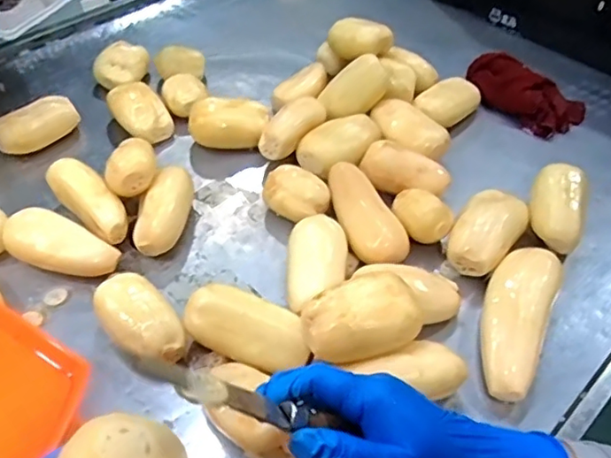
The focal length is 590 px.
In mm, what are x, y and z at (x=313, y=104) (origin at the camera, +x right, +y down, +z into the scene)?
(13, -190, 895)

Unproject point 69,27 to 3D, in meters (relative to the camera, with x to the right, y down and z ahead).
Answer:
(-0.474, -0.405, 1.181)

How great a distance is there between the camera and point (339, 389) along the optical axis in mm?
351

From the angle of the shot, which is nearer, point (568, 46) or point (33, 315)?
point (33, 315)

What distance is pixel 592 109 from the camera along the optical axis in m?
1.009

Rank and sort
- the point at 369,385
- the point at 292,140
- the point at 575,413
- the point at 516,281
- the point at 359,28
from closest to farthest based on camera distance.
the point at 369,385
the point at 575,413
the point at 516,281
the point at 292,140
the point at 359,28

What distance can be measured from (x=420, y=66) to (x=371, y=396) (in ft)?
2.489

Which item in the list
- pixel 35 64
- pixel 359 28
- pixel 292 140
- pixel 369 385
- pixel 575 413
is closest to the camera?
pixel 369 385

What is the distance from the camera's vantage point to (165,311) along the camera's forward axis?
672 millimetres

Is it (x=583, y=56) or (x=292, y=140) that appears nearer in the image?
(x=292, y=140)

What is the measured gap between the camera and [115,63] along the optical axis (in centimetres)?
103.3

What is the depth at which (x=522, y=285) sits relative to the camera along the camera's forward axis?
2.252 ft

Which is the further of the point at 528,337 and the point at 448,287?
the point at 448,287

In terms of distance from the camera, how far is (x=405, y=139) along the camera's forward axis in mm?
872

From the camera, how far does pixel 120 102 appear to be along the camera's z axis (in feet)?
3.034

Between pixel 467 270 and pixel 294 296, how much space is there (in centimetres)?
22.9

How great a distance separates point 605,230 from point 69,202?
731 millimetres

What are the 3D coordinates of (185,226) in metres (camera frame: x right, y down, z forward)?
(-0.161, -0.003, 0.788)

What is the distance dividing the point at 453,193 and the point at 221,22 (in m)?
0.672

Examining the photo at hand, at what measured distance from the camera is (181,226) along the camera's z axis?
785mm

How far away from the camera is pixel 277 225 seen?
2.709 ft

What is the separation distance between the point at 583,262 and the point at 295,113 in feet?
1.476

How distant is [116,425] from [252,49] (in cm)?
100.0
